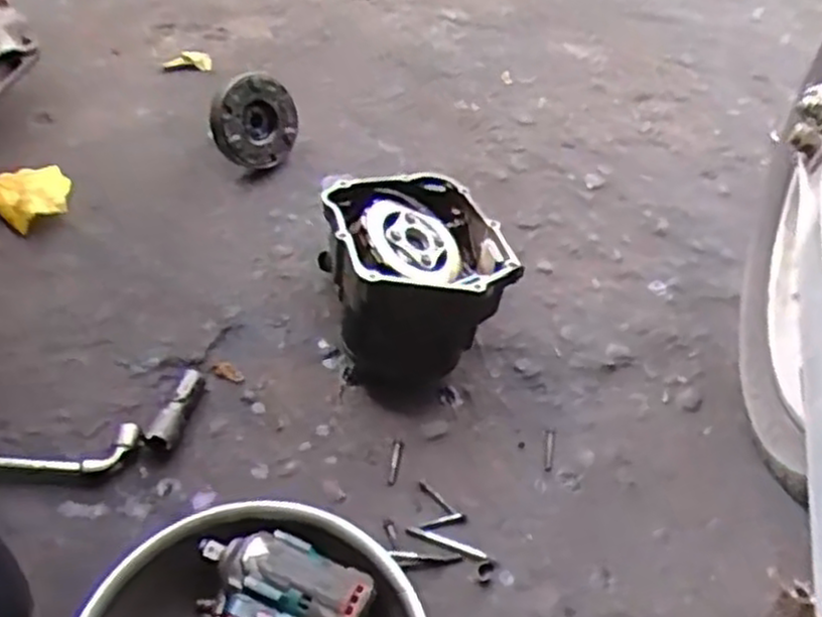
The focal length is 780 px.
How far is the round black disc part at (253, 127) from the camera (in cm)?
90.8
